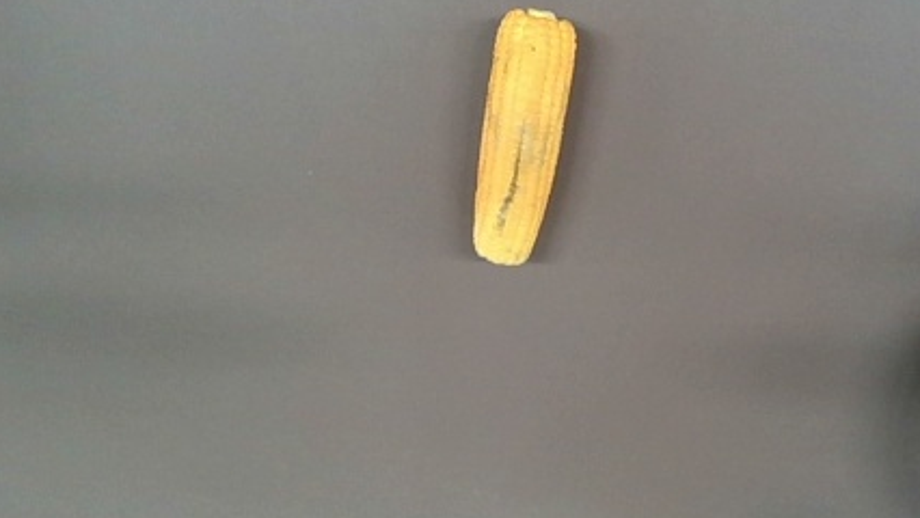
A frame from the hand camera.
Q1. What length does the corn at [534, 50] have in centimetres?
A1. approximately 15.5 cm

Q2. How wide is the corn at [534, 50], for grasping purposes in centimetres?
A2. approximately 4.8 cm

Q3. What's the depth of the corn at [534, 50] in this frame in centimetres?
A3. approximately 47.9 cm

